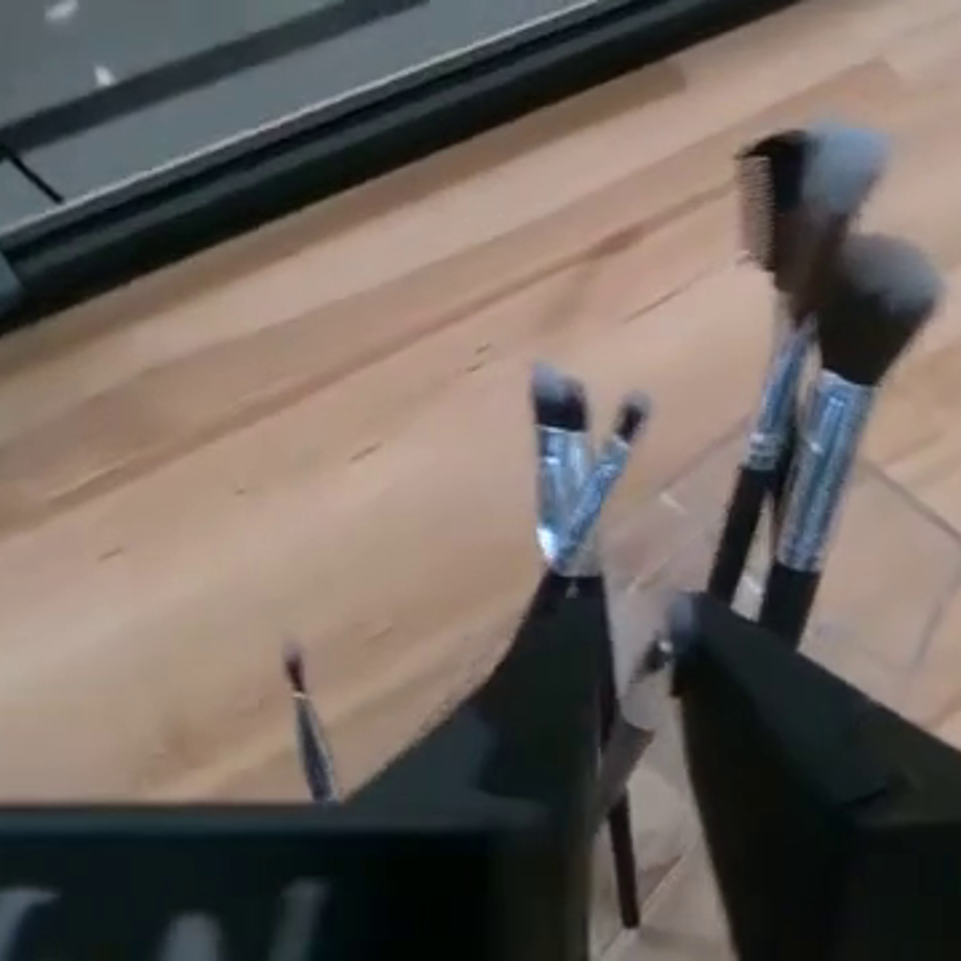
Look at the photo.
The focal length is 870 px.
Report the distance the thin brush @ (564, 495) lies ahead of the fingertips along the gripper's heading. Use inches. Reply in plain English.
In the pointing direction, the distance still to close between the jaws and the thin brush @ (564, 495) is 2.0 inches.
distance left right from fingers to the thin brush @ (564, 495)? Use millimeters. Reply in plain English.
The horizontal offset in the image from the tool tip to the thin brush @ (564, 495) is 10 millimeters to the left.
